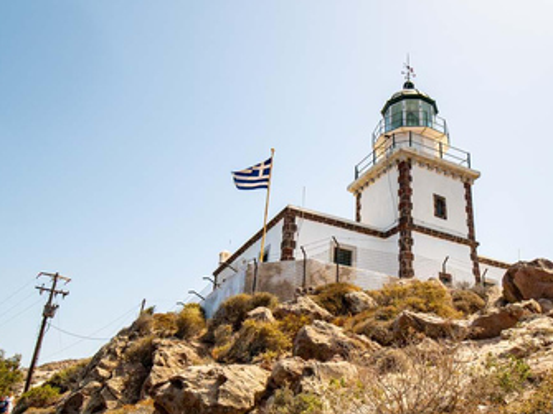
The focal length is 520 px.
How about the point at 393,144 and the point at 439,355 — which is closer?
the point at 439,355

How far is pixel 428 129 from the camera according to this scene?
1135 inches

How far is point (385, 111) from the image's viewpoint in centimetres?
3168

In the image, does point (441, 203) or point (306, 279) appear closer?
point (306, 279)

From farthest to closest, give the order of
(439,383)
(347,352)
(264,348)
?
(264,348), (347,352), (439,383)

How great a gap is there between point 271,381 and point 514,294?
689 cm

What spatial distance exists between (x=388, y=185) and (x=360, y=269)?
19.6 ft

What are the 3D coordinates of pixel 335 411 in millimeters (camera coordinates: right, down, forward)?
(711, 2371, 5720)

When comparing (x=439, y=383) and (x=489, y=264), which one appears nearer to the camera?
(x=439, y=383)

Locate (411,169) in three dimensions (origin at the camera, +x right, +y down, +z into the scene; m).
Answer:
(7.14, -1.85, 26.01)

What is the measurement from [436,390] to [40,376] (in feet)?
112

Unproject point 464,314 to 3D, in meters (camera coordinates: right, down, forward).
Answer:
(5.88, 3.38, 15.03)

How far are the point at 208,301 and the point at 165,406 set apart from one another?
50.6 feet

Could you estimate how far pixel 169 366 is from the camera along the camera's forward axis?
47.0 ft

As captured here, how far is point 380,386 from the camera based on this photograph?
562cm

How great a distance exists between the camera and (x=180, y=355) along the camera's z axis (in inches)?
592

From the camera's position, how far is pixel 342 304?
1734 centimetres

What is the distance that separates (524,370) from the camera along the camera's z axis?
518 centimetres

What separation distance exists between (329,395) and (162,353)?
9580 mm

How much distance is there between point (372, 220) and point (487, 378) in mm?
22317

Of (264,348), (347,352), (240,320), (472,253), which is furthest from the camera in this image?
(472,253)

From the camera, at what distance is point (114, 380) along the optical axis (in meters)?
15.1

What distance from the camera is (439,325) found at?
10394mm
